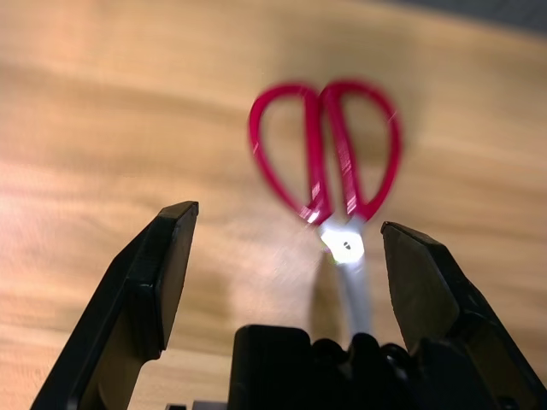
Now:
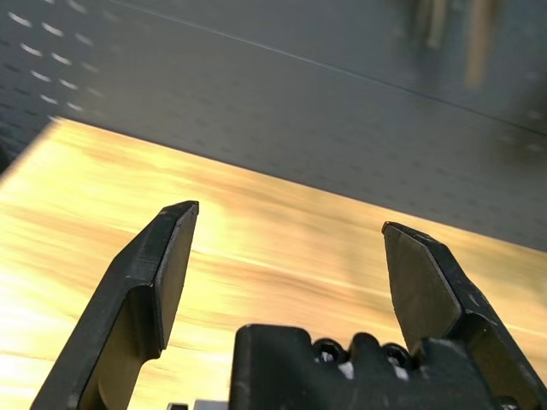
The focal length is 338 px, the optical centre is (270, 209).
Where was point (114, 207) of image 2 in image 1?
out of view
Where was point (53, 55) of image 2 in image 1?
out of view
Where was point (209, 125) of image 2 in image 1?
out of view
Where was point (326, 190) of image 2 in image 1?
out of view
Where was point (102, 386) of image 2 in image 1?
on the gripper
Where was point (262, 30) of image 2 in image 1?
out of view
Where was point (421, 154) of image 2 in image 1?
out of view
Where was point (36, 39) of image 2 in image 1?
out of view
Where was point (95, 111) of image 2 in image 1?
out of view
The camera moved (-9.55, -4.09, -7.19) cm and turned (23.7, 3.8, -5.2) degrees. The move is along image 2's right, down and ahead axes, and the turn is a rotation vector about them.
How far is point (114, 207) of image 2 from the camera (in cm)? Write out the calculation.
Same point in image 1: out of view, so can't triangulate
Estimated depth ~ 27.4 cm
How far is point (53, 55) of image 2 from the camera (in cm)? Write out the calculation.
Same point in image 1: out of view, so can't triangulate
Estimated depth ~ 25.8 cm
